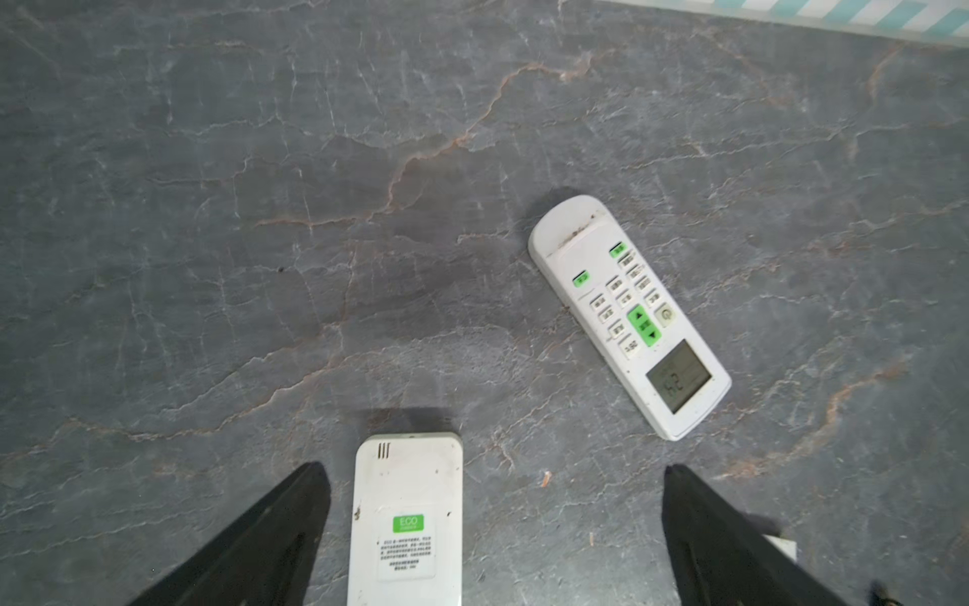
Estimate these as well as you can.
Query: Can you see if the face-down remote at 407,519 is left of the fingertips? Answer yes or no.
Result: Yes
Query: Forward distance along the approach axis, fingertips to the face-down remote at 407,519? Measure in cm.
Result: 4.3
